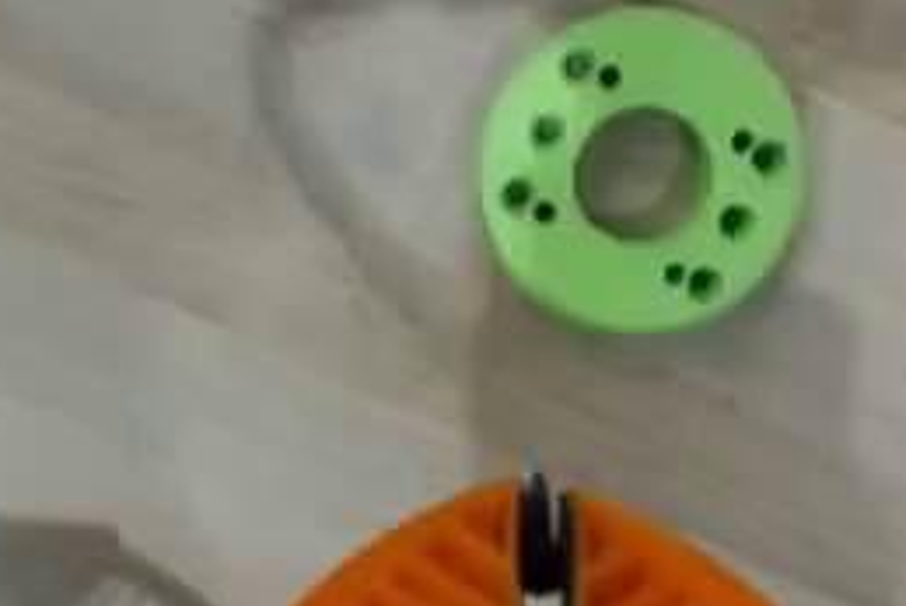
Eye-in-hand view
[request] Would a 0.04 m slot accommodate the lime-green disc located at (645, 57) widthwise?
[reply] nope
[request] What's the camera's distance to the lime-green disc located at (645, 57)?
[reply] 0.336 m
